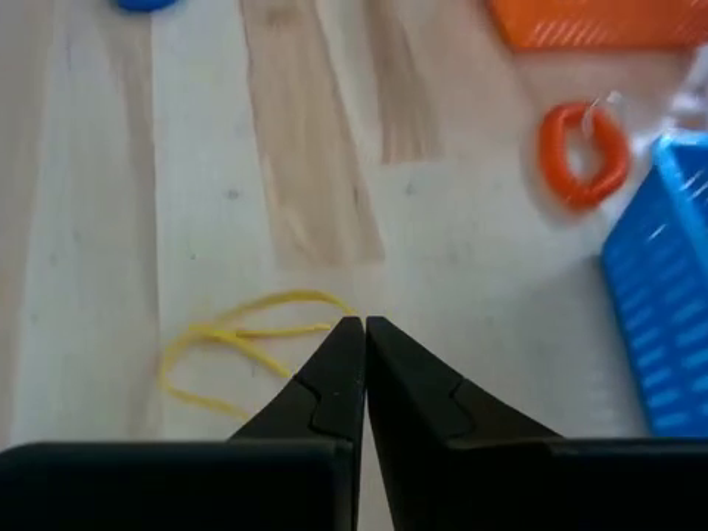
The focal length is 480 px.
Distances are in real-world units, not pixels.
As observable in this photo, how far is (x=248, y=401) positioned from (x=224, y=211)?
0.076m

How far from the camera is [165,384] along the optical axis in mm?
158

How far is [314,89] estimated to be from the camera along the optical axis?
0.230m

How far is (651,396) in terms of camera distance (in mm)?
172

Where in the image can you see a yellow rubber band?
(235,351)

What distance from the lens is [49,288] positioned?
16.6 centimetres

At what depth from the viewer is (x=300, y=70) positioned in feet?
0.769

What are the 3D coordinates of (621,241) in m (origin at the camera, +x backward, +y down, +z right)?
(-0.188, -0.009, 0.102)

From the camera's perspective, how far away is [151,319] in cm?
16.7

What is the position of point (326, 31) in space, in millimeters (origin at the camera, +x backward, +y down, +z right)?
(-251, -122, -15)

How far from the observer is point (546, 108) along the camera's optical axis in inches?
9.73

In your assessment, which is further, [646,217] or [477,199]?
[477,199]

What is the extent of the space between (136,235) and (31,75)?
0.101 meters

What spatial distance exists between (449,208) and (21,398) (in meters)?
0.173

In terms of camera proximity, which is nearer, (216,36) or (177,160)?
(177,160)

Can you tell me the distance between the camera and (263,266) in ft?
0.602

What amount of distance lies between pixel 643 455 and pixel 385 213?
6.71 inches

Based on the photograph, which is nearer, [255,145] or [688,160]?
[688,160]
